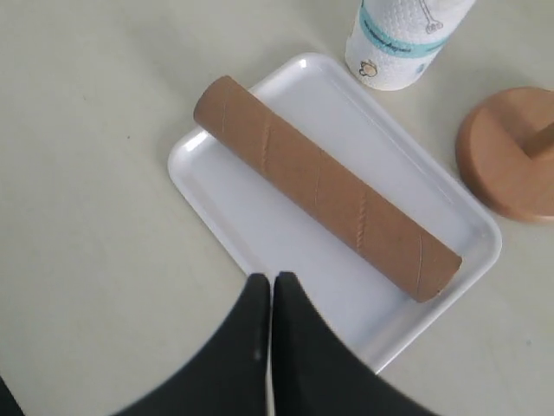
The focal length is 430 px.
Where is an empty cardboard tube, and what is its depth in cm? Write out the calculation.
Location: (325, 186)
Endpoints: (203, 93), (446, 284)
Apparent span = sqrt((446 - 203)^2 + (284 - 93)^2) = 309 px
True span: about 24.4 cm
Depth = focal length * true span / apparent span = 430 * 24.4 / 309 = 34.0 cm
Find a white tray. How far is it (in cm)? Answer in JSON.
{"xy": [251, 234], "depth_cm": 37.9}
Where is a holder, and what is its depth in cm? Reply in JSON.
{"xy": [511, 157], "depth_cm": 38.2}
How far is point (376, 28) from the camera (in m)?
0.353
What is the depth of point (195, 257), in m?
0.374
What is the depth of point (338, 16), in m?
0.447
